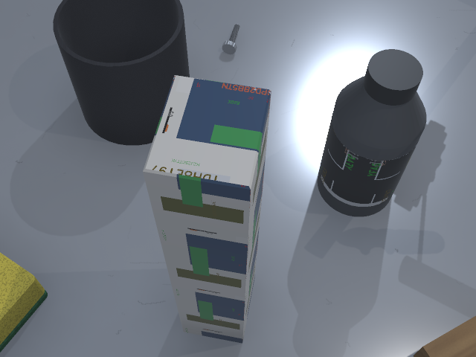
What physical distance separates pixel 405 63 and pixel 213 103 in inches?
5.89

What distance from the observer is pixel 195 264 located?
0.260 m

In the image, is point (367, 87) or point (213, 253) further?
point (367, 87)

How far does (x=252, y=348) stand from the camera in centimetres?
35.4

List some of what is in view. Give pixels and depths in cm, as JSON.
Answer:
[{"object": "box", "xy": [210, 199], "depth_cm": 20.5}]

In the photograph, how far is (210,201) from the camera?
0.676 ft

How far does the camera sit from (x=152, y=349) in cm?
35.4

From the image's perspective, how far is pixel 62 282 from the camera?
0.376m

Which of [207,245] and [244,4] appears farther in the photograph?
[244,4]

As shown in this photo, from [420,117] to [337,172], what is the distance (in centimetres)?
6.5

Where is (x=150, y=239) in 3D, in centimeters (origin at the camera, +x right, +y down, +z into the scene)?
(-6.0, 4.2, 39.3)

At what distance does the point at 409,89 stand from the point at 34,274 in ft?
0.864

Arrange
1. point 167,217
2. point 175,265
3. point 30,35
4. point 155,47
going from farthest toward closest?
point 30,35, point 155,47, point 175,265, point 167,217

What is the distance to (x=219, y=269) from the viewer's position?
10.21 inches

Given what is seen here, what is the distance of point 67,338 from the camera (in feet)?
1.171

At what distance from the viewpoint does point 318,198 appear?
410 mm

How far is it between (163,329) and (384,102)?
19.4cm

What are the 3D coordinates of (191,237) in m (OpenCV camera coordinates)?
(-0.019, 0.024, 0.235)
